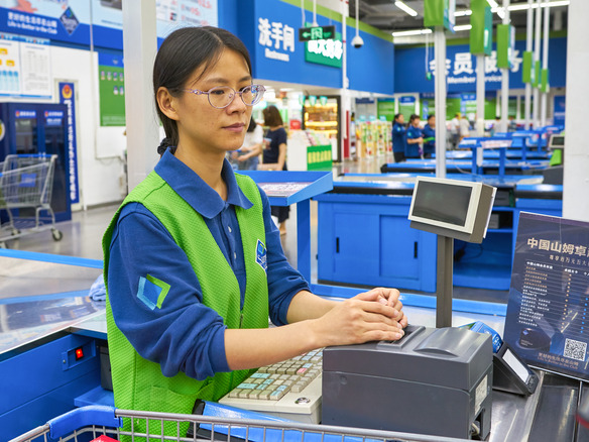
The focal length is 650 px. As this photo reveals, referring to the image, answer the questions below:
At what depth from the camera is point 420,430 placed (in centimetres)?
116

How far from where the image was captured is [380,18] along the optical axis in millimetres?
26760

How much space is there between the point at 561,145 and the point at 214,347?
725 cm

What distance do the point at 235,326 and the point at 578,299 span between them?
0.82 metres

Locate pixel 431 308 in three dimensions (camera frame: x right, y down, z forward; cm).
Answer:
(47, 30, 222)

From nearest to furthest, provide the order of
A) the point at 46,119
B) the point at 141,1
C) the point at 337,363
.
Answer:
1. the point at 337,363
2. the point at 141,1
3. the point at 46,119

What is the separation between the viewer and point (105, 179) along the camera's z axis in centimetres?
1173

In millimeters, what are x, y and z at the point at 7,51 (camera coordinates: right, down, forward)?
(-4149, -2444, 9410)

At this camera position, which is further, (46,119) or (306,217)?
(46,119)

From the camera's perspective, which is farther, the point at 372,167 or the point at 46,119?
the point at 372,167

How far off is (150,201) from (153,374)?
0.37 m

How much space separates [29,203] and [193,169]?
7.47 meters

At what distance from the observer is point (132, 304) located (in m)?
1.28

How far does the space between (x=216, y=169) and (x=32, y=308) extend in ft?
3.98

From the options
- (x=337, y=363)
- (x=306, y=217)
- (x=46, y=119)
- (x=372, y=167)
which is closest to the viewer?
(x=337, y=363)

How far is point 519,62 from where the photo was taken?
26.0m

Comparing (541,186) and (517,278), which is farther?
(541,186)

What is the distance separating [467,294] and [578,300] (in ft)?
13.7

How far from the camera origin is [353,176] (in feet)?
23.4

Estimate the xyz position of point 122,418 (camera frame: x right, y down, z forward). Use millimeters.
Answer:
(-327, 376, 1236)

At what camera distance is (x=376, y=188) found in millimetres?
5696

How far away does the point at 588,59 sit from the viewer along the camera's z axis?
110 inches

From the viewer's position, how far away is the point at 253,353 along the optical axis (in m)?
1.27
